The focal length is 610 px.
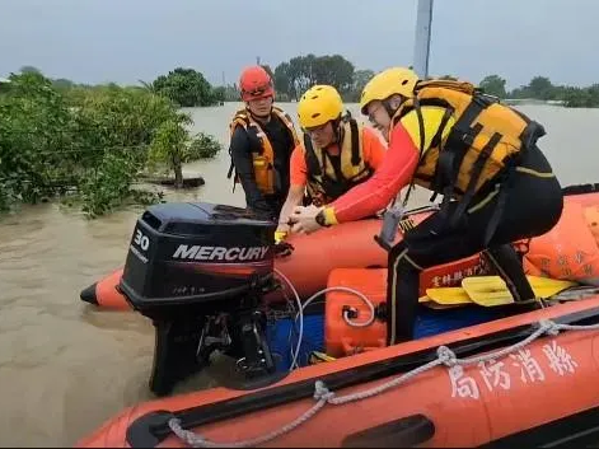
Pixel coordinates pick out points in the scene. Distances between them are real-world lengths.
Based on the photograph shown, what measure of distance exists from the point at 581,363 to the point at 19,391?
6.74ft

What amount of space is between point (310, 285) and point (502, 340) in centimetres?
112

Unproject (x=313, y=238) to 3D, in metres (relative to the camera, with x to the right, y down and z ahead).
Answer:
(0.07, 0.07, 3.06)

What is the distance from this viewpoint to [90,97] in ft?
40.0

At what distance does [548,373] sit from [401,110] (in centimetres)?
103

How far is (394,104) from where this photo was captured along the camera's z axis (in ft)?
7.45

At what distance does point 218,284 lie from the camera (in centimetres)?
211

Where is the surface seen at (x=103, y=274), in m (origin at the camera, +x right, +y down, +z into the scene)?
(-1.30, 0.33, 4.12)

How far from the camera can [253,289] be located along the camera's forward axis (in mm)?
2217

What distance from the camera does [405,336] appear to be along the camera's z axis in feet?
7.60

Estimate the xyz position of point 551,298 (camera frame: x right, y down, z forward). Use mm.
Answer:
(1144, 335, 2704)

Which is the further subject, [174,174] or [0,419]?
[174,174]

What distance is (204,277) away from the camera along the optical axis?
206 cm

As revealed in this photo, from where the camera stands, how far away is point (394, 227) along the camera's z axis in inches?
87.7

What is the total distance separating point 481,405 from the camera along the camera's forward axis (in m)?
1.86

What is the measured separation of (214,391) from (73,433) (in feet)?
2.13

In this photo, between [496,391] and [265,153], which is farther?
[265,153]

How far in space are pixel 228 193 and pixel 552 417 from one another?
604cm

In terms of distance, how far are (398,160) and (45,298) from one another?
2.50 meters

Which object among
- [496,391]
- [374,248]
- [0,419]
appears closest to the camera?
[0,419]

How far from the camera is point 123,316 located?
3.33m

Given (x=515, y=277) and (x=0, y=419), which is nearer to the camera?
(x=0, y=419)

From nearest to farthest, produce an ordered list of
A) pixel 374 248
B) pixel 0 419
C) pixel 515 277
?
pixel 0 419 → pixel 515 277 → pixel 374 248
